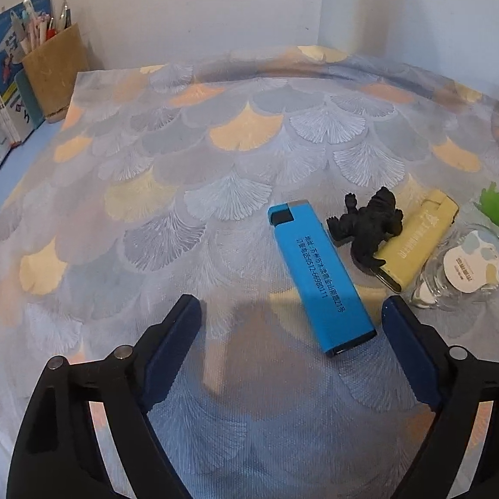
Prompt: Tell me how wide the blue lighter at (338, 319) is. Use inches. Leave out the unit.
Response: 0.9

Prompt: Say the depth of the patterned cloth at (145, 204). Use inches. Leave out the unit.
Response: 6.0

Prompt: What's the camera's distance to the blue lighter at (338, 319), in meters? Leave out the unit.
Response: 0.107

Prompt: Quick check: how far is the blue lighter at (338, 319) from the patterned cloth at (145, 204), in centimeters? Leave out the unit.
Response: 13.4

